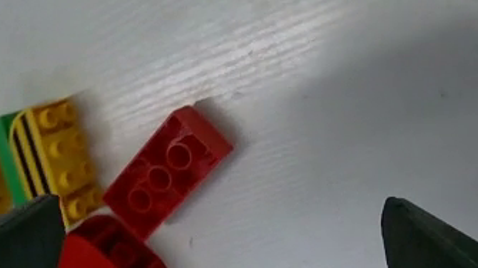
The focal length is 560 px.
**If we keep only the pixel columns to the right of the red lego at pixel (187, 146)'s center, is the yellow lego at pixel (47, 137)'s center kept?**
No

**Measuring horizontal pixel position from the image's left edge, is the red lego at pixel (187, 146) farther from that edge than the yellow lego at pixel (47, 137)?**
Yes

